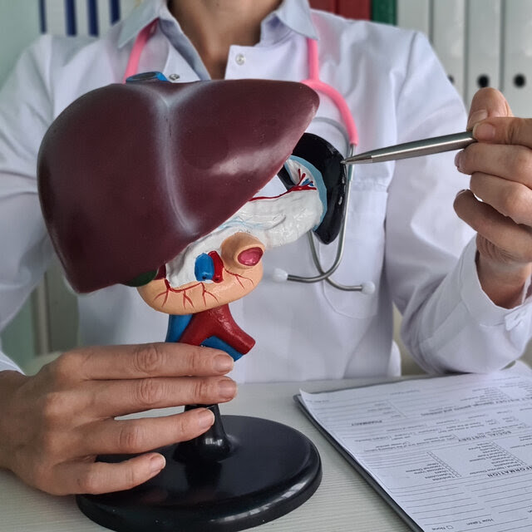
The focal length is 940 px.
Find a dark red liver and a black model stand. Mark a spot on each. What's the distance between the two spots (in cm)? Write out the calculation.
Dark red liver: pixel (160, 167), depth ~ 51.0 cm
Black model stand: pixel (216, 481), depth ~ 56.2 cm
Offset across the image ~ 18.4 cm
Depth offset = 56.2 - 51.0 = 5.2 cm
Straight-line distance = sqrt(offset across the image**2 + depth offset**2) = sqrt(18.4**2 + 5.2**2) = 19.1 cm
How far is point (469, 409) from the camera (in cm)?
69.5
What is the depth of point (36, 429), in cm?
57.0
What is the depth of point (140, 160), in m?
0.512
